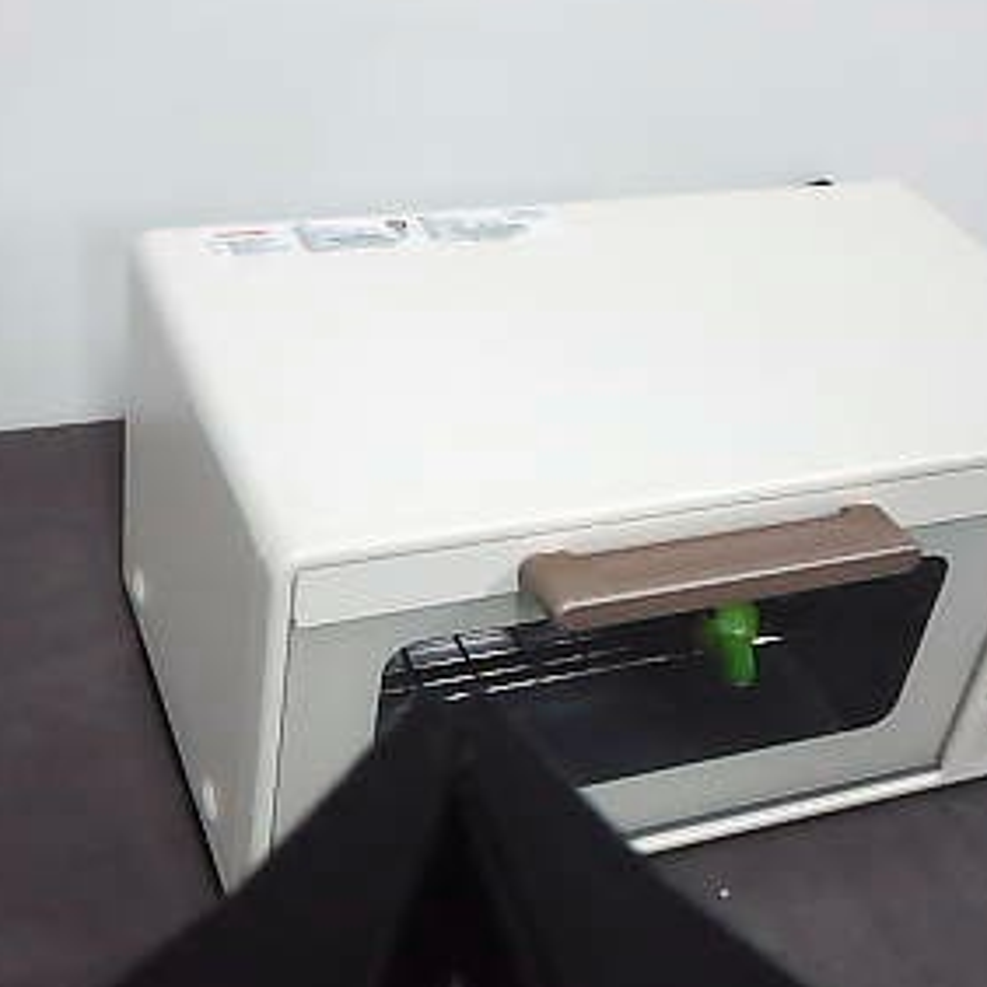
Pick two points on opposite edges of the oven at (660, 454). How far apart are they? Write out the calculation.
True span: about 26.7 cm
Edge pixels: (642, 201), (689, 840)
Span in pixels = sqrt((689 - 642)^2 + (840 - 201)^2) = 641 px
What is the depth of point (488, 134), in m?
0.855
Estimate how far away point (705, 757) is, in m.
0.618
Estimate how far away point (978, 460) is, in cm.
55.5
